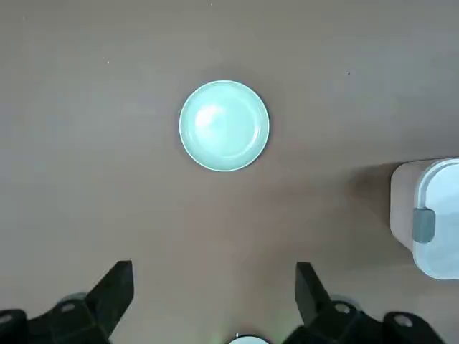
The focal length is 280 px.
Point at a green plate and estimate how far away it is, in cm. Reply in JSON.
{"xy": [224, 123], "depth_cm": 63.3}
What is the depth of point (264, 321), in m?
0.72
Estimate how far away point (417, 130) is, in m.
0.64
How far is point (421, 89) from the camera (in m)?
0.63
